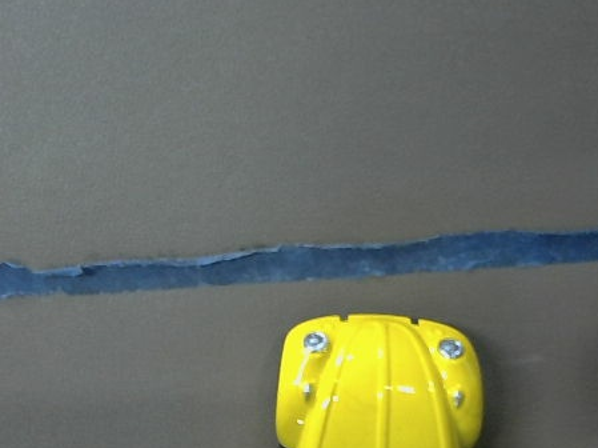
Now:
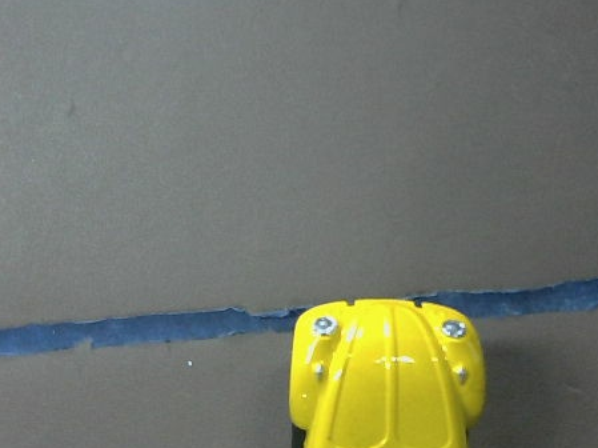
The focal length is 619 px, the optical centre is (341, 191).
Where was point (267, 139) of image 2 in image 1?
[51, 31]
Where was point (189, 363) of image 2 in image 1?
out of view
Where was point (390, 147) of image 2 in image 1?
[225, 50]
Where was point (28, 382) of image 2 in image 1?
out of view
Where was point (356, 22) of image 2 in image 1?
out of view
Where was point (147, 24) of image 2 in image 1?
out of view
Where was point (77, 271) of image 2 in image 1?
out of view
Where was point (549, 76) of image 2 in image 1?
out of view
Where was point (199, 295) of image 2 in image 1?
out of view
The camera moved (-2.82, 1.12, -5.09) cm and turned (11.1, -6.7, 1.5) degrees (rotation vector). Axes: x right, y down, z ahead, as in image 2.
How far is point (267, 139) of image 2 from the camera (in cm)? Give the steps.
In image 1: (51, 31)
Lens distortion: small
Without the rotation = (51, 31) rotated by (-11.1, 6.7, -1.5) degrees = (140, 165)
Shift in x = 140 - 267 = -127 px
Pixels from centre = 140 - 341 = -201 px
Depth = (focal length * move right - pixels from centre * move ahead) / shift = (619 * (-2.82) - (-201) * (-5.09)) / (-127) = (-1745.58 - 1023.09) / (-127) = -2768.67 / (-127) = 21.8 cm
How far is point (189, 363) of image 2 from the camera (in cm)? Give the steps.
In image 1: out of view, so can't triangulate
Depth by eye ≈ 20.8 cm
